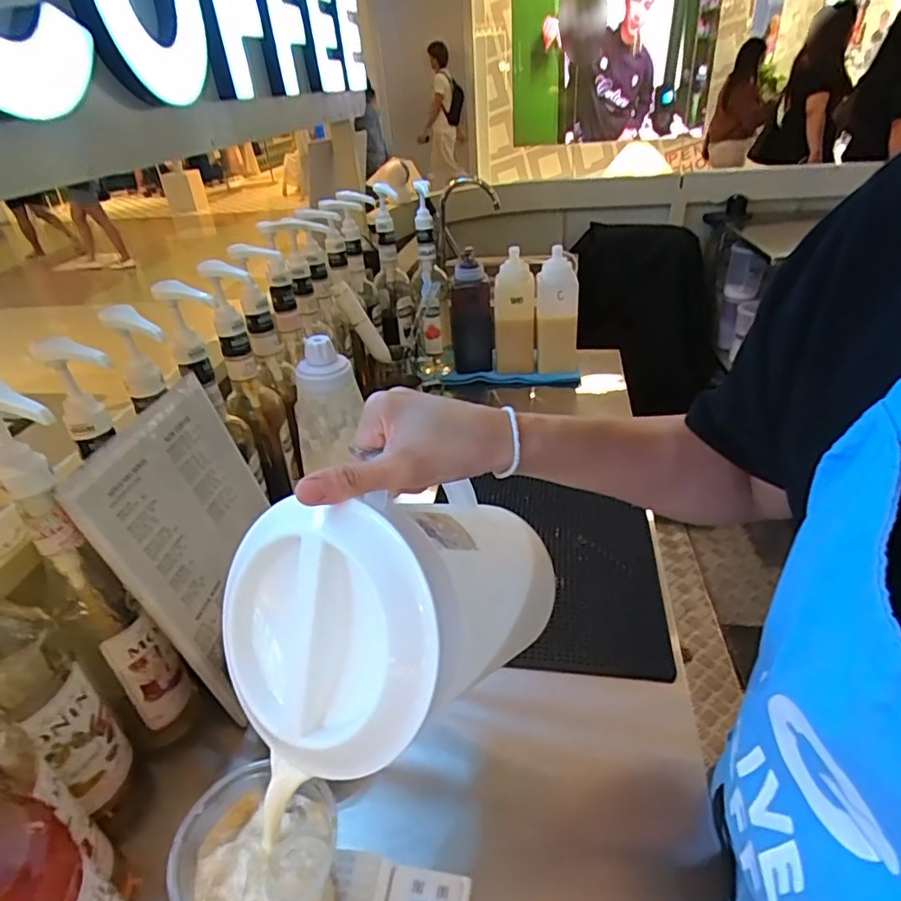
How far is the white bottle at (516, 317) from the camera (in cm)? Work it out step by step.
Endpoints: (514, 245), (513, 374)
Physical span ~ 25.7 cm
Span in pixels = sqrt((514 - 513)**2 + (374 - 245)**2) = 129 px
Focal length ~ 580 px
Distance = focal length * physical span / span in pixels = 580 * 25.7 / 129 = 115.6 cm
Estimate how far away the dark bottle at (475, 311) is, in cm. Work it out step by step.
Endpoints: (467, 247), (475, 374)
Physical span ~ 25.1 cm
Span in pixels = sqrt((475 - 467)**2 + (374 - 247)**2) = 127 px
Distance = focal length * physical span / span in pixels = 580 * 25.1 / 127 = 114.6 cm
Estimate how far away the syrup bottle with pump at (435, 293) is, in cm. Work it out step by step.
Endpoints: (420, 180), (435, 381)
Physical span ~ 39.4 cm
Span in pixels = sqrt((435 - 420)**2 + (381 - 180)**2) = 202 px
Distance = focal length * physical span / span in pixels = 580 * 39.4 / 202 = 113.1 cm
